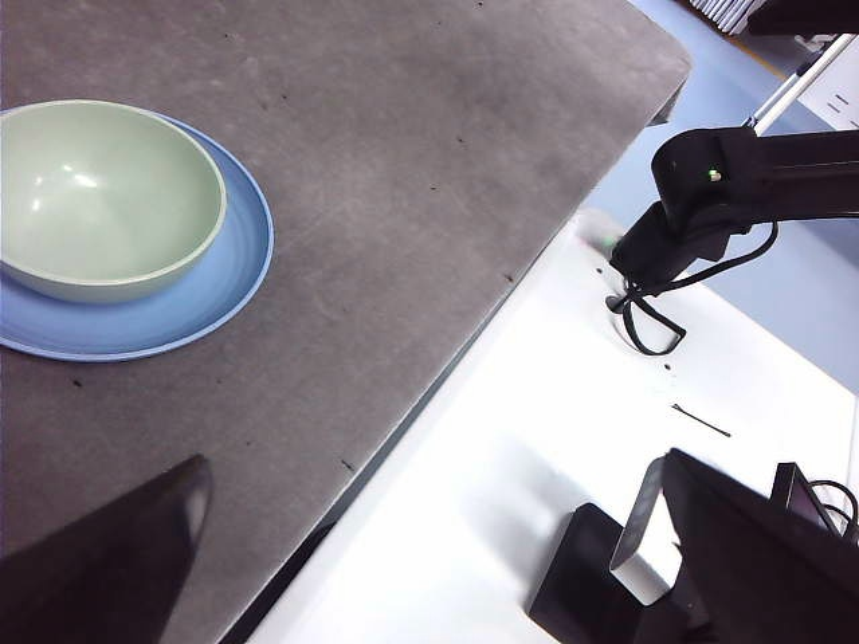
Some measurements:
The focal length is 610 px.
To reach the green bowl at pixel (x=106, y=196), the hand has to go left.
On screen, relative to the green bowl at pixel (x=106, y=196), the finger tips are lower.
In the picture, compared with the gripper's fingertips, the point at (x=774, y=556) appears lower.
